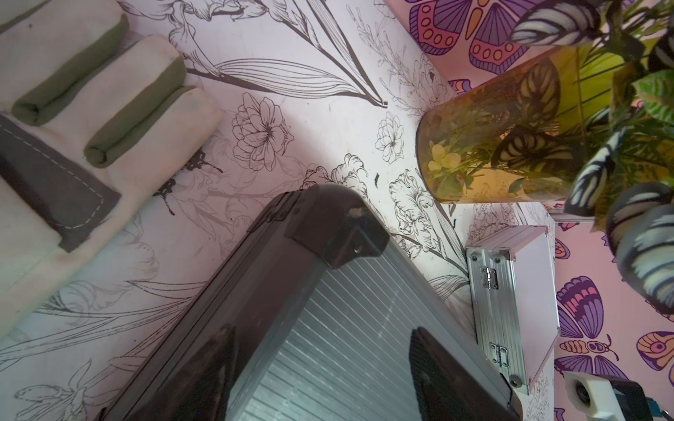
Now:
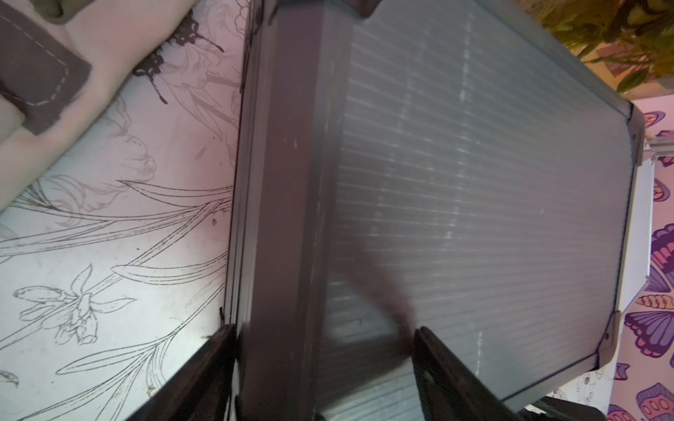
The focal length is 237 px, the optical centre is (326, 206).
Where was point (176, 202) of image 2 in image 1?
[173, 295]
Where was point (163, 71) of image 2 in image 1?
[174, 190]
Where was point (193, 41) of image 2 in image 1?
[200, 167]
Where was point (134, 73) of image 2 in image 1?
[151, 194]
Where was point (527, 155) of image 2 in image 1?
hidden
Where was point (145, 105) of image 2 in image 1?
[157, 217]
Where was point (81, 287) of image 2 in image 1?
[78, 382]
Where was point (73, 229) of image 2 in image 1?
[80, 327]
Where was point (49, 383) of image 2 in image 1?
out of view
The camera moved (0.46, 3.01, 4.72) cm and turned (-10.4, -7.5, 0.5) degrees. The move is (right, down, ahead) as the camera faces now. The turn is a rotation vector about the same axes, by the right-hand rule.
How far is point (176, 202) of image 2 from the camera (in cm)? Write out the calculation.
Same point in image 1: (173, 295)
Lens distortion: small
With the camera's turn undone = (173, 295) rotated by (10.4, 7.5, -0.5) degrees = (220, 245)
Disparity in x = 220 - 176 = 44 px
Pixels from centre = 220 - 326 = -106 px
Depth = (focal length * move right - pixels from centre * move ahead) / disparity = (237 * 0.46 - (-106) * 4.72) / 44 = (109.02 - (-500.32)) / 44 = 609.34 / 44 = 13.8 cm
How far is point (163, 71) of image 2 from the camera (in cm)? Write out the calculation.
Same point in image 1: (174, 190)
Lens distortion: small, but non-square pixels can throw off triangulation
Estimated depth: about 13.4 cm
